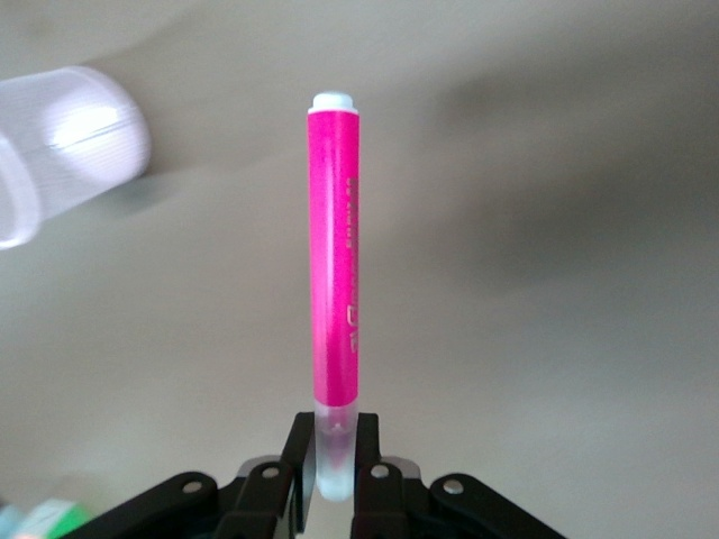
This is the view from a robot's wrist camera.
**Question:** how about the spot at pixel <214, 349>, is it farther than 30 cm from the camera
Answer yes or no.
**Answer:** yes

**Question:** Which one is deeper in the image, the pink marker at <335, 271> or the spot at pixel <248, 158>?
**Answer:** That's the spot at pixel <248, 158>.

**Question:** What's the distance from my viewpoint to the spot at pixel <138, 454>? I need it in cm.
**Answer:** Its depth is about 55.0 cm.

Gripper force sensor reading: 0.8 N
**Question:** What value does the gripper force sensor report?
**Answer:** 0.8 N

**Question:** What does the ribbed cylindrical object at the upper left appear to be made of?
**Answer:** It appears to be made of translucent plastic.

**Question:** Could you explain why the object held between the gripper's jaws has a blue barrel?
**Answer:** The barrel of the held object is not blue; it is bright pink.

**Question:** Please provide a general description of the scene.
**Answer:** A black two-jaw gripper holds a bright pink pen-like object upright, with its translucent end between the jaws. A translucent cylindrical object lies at the upper left, and some pale blue, white and green items are partly visible at the lower left. The background is a plain greyish surface with soft shadows.

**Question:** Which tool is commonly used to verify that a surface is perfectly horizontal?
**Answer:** A spirit level.

